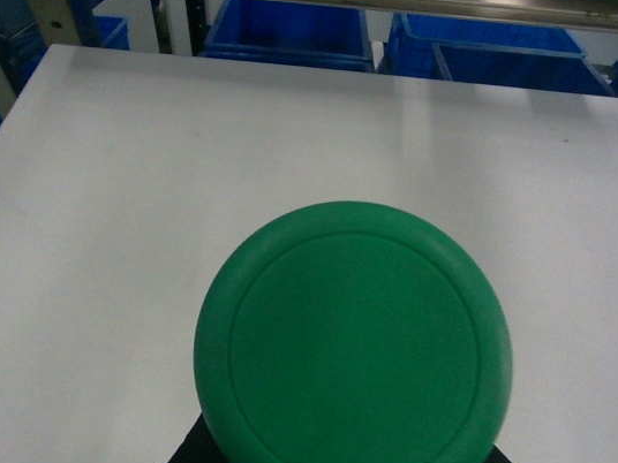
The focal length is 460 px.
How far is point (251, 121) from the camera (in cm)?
40.2
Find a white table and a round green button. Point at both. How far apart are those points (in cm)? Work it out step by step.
White table: pixel (76, 260), depth: about 31.4 cm
Round green button: pixel (351, 359), depth: about 6.2 cm
Difference across the image: about 15.0 cm
Depth difference = 31.4 - 6.2 = 25.2 cm
Straight-line distance = sqrt(difference across the image^2 + depth difference^2) = sqrt(15.0^2 + 25.2^2) = 29.3 cm
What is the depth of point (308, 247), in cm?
6.4
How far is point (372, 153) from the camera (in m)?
0.39
